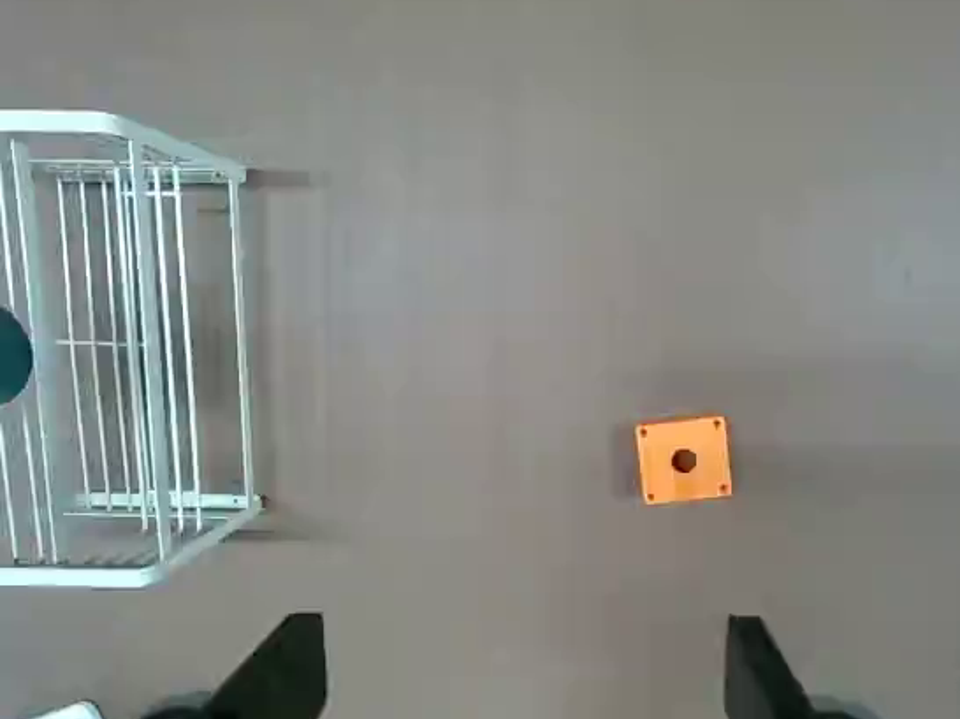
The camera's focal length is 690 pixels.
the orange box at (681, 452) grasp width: 3.1 in
